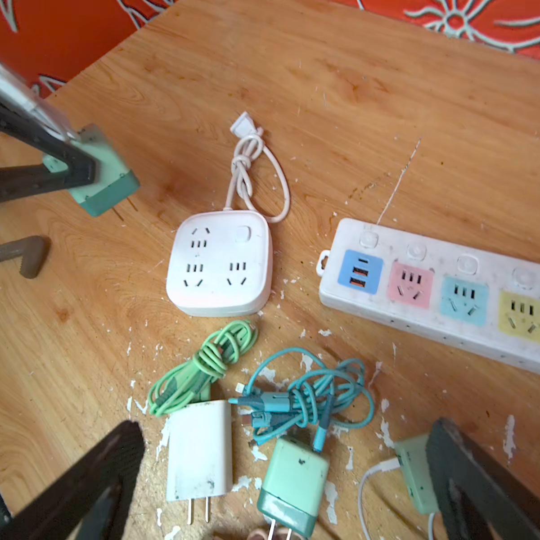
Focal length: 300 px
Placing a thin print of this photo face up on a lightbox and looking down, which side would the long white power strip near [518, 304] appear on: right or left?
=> Right
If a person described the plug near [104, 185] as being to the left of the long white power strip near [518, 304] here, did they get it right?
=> Yes
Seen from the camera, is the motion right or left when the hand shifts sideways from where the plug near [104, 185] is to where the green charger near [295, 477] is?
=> Right
